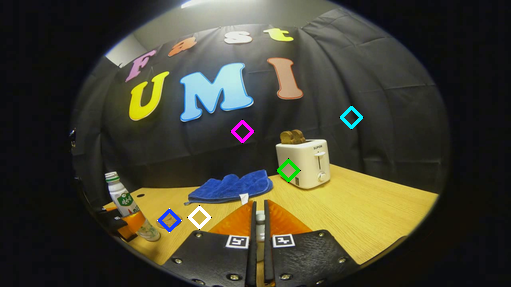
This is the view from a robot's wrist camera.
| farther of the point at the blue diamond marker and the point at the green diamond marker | The point at the green diamond marker |
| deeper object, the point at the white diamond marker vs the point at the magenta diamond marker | The point at the magenta diamond marker |
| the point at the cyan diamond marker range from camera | 53.4 cm |
